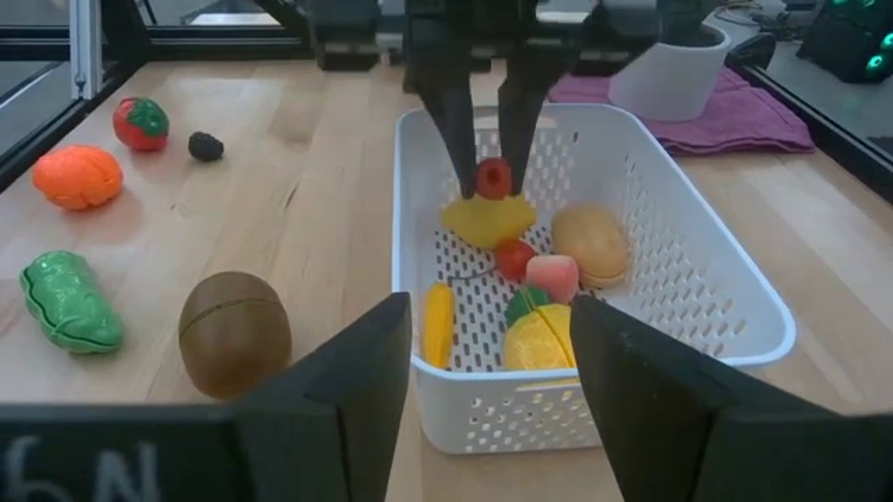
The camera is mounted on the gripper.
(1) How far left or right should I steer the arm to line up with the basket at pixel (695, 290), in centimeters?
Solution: right: 11
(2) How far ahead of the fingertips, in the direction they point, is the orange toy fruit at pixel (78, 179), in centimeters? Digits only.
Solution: 23
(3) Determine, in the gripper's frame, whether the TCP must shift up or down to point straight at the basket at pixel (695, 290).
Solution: down
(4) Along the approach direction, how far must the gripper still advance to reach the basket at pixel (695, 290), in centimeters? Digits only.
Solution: 11
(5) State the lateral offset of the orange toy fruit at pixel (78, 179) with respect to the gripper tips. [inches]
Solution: left: 11
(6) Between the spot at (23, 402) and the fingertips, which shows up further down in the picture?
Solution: the spot at (23, 402)
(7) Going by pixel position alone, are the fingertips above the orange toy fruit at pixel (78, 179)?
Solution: no
